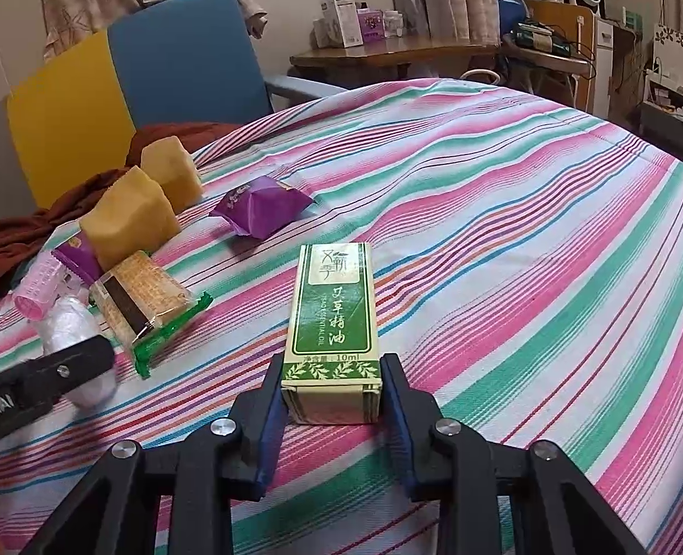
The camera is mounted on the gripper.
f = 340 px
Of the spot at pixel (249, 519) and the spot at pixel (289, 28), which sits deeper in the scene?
the spot at pixel (289, 28)
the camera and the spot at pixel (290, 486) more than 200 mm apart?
no
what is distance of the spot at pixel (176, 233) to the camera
246 mm
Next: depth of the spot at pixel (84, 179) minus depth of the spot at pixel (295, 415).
573 mm
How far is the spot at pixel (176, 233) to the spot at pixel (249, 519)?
221 mm
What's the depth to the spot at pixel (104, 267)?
207 mm
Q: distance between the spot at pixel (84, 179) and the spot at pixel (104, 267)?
751 mm
